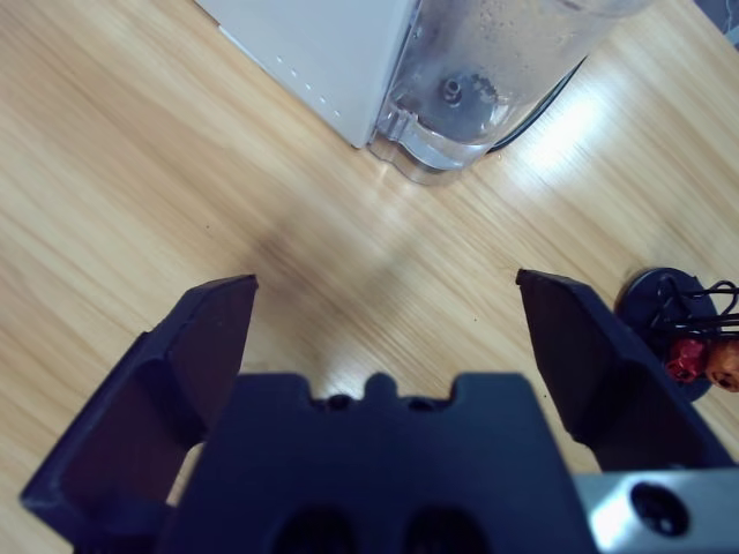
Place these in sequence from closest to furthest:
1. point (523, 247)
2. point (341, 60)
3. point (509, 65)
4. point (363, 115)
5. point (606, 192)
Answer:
point (509, 65) < point (341, 60) < point (363, 115) < point (523, 247) < point (606, 192)

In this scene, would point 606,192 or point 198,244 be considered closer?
point 198,244

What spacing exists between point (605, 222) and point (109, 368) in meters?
0.365

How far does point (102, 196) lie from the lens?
0.656 feet

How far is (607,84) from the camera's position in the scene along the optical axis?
304 millimetres

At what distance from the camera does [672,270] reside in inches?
11.02

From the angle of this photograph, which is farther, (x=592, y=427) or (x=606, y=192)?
(x=606, y=192)

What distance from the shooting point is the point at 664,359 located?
24.7 cm

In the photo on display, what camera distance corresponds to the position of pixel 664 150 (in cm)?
30.9

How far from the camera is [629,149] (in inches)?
11.78

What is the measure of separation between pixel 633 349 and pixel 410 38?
0.510 feet

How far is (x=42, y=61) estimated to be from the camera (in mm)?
201

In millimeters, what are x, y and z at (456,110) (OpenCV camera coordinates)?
(40, -95, 176)

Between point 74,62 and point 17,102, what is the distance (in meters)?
0.041

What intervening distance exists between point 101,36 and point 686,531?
1.109 ft

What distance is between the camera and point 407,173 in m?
0.243

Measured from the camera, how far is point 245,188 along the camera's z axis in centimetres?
22.0

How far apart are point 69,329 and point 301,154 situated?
0.562 feet

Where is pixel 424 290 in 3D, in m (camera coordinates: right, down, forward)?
(0.032, -0.002, 0.239)

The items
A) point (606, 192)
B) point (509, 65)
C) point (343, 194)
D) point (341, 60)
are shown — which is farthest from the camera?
point (606, 192)

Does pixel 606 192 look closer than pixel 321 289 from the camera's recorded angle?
No

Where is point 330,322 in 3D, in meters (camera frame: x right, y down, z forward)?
(-0.031, 0.019, 0.222)

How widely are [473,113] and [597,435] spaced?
0.156m
